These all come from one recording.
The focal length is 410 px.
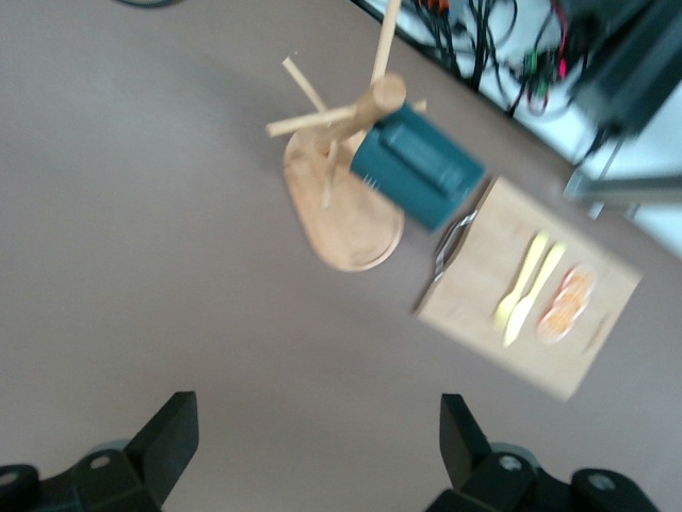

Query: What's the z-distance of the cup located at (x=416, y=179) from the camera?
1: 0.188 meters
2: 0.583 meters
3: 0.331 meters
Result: 3
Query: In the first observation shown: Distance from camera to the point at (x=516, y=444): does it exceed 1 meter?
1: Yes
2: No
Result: 2
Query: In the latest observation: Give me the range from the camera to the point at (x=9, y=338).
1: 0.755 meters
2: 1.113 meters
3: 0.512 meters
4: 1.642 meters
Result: 3
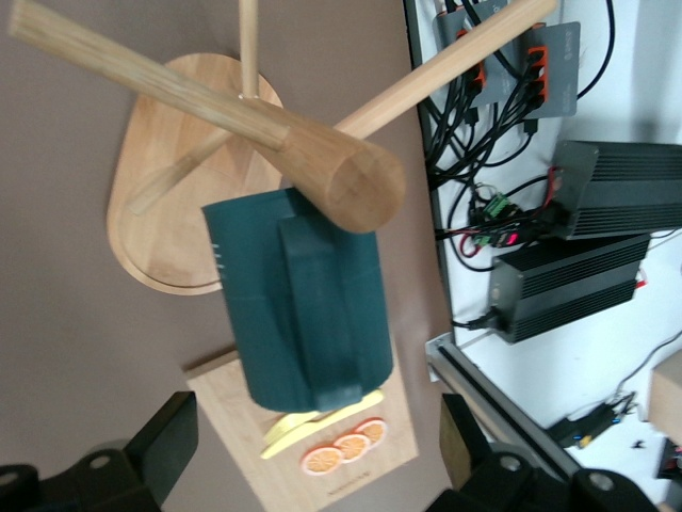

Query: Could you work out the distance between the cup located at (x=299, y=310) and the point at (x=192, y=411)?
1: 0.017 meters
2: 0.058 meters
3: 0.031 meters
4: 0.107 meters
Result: 2
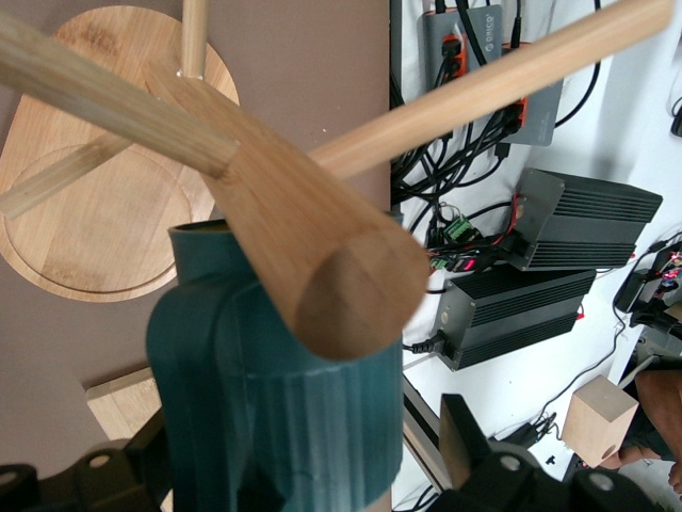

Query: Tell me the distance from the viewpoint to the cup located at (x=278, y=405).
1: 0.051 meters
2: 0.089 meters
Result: 2
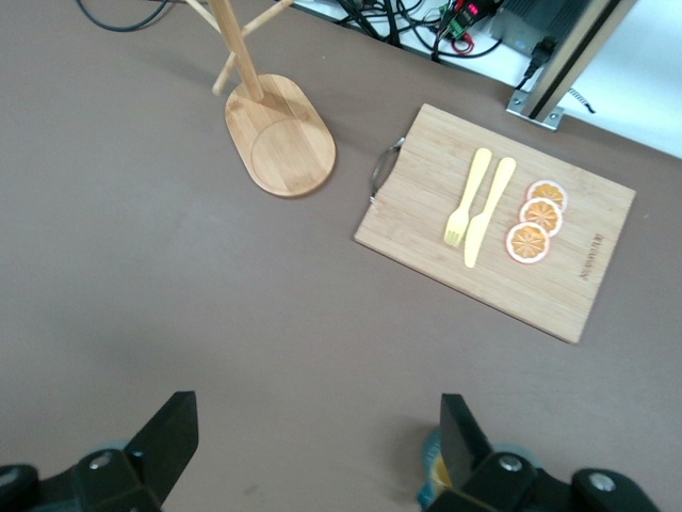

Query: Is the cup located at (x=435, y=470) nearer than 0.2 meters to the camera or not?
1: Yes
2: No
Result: 2
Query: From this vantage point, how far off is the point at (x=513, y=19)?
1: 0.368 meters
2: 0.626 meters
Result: 2
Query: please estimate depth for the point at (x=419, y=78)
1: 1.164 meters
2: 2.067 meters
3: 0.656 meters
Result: 3
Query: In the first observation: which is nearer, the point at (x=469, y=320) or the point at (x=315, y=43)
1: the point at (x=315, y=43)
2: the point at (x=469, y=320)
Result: 1
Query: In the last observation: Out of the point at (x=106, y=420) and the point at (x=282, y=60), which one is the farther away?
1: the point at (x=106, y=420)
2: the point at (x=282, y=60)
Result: 2
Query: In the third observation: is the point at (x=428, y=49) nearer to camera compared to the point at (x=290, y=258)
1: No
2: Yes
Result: 1
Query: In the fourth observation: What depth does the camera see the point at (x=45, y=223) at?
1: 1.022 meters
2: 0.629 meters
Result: 2
